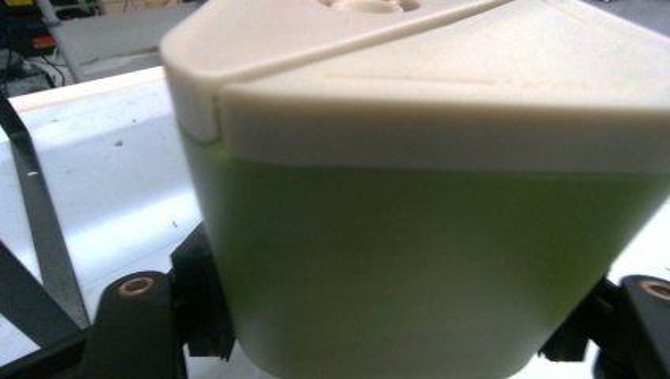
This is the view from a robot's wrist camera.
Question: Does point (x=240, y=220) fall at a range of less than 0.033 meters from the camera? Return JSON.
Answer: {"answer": false}

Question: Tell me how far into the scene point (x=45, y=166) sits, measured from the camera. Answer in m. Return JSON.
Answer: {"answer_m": 0.217}

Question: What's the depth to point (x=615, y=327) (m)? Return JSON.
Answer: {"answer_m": 0.067}

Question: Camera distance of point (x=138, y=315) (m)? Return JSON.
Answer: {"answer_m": 0.061}

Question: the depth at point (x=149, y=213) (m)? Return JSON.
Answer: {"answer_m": 0.188}

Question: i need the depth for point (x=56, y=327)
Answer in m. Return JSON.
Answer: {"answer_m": 0.098}

